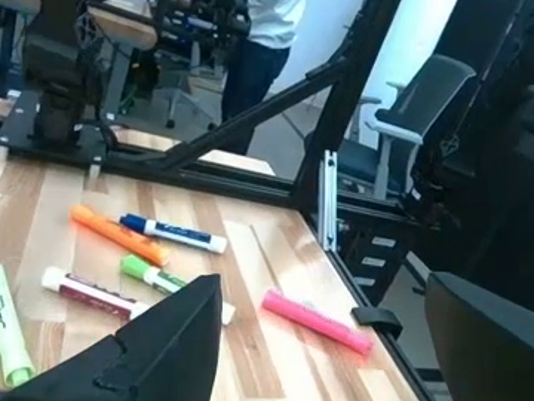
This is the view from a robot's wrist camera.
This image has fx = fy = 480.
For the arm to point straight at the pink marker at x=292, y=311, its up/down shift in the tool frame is 8.2 inches down.
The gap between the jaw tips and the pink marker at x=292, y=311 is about 15.5 inches.
